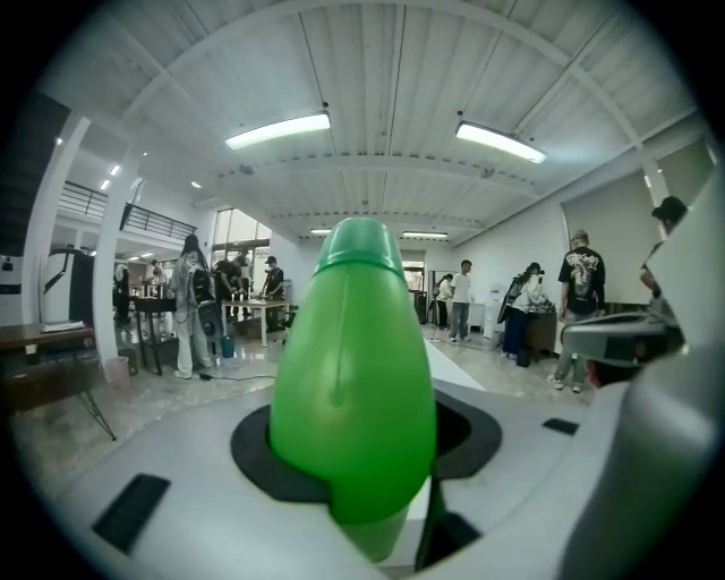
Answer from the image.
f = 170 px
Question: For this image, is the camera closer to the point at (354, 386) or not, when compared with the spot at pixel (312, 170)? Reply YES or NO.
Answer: YES

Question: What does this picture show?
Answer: A fisheye view of a green, bottle-like object held up close by a gripper, with several people standing around tables in a large, bright room behind it.

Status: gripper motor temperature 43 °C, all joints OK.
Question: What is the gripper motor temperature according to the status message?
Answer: 43 °C

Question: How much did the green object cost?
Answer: I can't tell its price from the photo.

